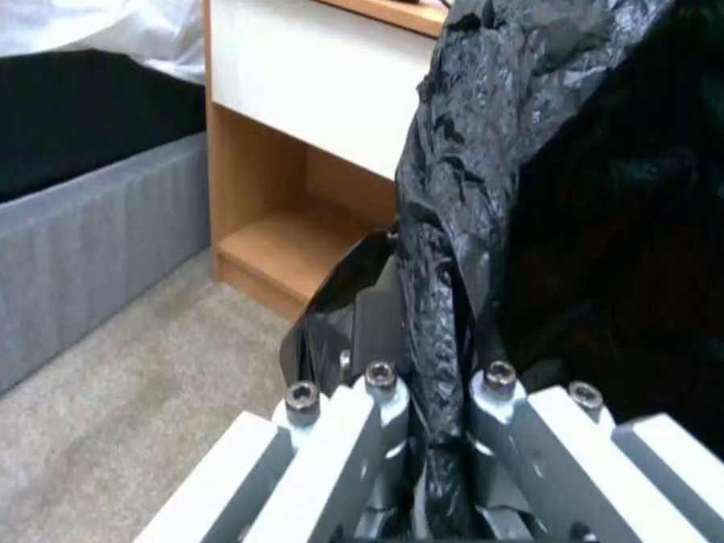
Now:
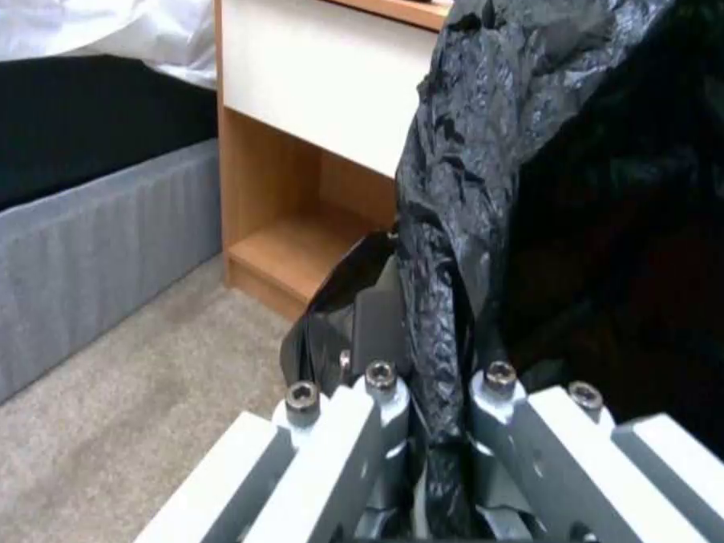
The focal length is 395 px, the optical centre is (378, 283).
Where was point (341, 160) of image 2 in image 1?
[328, 155]
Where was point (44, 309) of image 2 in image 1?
[32, 307]
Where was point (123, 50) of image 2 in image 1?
[109, 45]
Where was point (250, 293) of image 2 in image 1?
[239, 287]
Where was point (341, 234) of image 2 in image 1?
[328, 228]
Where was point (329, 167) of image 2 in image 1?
[315, 161]
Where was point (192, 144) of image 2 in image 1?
[180, 139]
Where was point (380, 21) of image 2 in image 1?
[371, 23]
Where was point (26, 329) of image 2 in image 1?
[13, 328]
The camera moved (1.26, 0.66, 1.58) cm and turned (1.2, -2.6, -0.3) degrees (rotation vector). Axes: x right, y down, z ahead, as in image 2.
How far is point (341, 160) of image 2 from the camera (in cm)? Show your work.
Same point in image 1: (328, 155)
Lens distortion: small, but non-square pixels can throw off triangulation
Depth: about 92.1 cm
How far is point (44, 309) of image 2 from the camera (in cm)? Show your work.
Same point in image 1: (32, 307)
Lens distortion: small
Corrected for the turn = (32, 307) rotated by (-1.2, 2.6, 0.3) degrees = (62, 313)
Shift in x = 62 - 44 = 18 px
Pixels from centre = 62 - 378 = -316 px
Depth = (focal length * move right - pixels from centre * move ahead) / shift = (395 * 1.26 - (-316) * 1.58) / 18 = (497.7 - (-499.28)) / 18 = 996.98 / 18 = 55.4 cm
